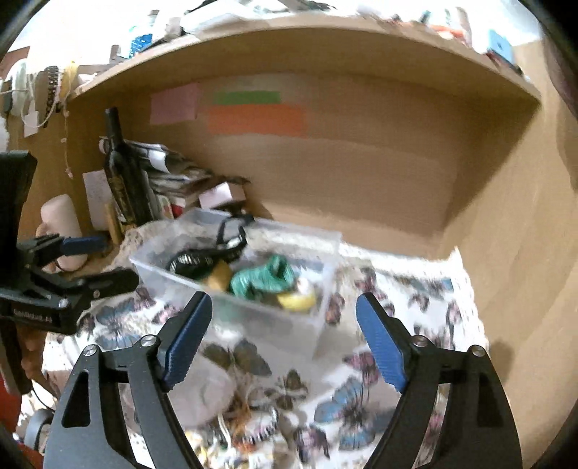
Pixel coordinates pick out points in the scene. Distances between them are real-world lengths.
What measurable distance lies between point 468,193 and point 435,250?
15.4 cm

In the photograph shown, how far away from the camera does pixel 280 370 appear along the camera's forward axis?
0.694 ft

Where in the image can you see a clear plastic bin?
(260, 318)

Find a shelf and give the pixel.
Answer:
[289, 39]

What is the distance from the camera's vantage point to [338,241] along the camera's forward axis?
0.29m

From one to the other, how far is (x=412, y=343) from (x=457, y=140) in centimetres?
42.4

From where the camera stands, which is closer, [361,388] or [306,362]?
[361,388]

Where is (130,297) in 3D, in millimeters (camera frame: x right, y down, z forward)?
(-231, 87, 271)

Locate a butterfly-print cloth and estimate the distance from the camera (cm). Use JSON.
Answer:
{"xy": [361, 389], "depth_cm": 18.3}

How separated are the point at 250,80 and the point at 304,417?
0.52 meters

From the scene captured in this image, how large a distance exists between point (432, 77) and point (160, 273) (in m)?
0.44

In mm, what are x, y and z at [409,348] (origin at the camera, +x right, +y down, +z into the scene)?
(46, 39, 64)

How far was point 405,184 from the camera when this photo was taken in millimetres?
372

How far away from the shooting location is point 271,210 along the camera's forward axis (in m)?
0.48

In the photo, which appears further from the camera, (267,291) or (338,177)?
(338,177)

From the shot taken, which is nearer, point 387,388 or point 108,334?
point 387,388

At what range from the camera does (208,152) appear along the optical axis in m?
0.45

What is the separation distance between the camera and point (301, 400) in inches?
7.10

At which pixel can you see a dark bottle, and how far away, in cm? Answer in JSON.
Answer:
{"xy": [124, 177], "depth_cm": 31.4}

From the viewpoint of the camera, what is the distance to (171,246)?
0.33 metres

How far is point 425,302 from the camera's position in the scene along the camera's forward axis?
271mm
